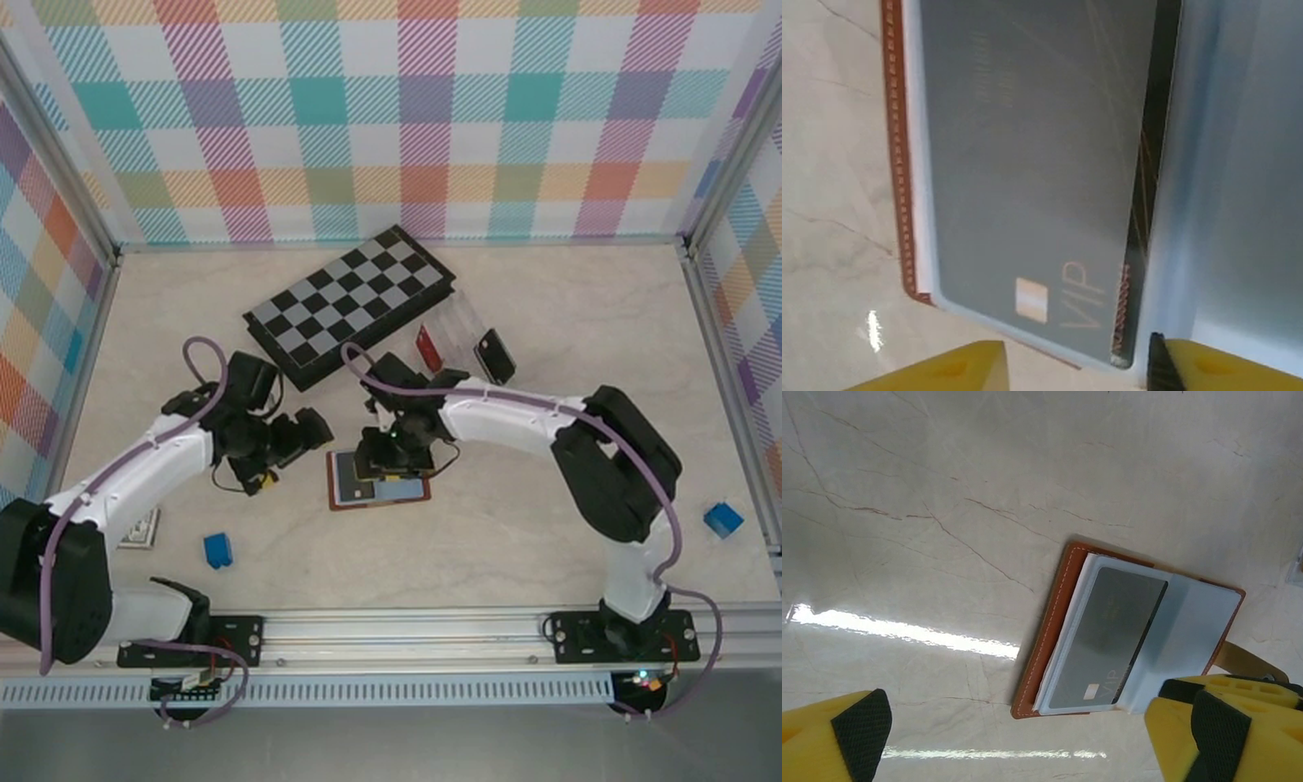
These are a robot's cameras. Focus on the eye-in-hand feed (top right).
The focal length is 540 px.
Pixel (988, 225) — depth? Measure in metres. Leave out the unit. 0.126
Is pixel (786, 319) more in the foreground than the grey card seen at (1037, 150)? No.
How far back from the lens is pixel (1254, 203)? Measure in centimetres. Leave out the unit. 9.1
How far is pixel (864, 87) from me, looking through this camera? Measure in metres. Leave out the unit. 0.145
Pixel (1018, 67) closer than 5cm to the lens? No.
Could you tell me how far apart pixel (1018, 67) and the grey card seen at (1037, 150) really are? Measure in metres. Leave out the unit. 0.017
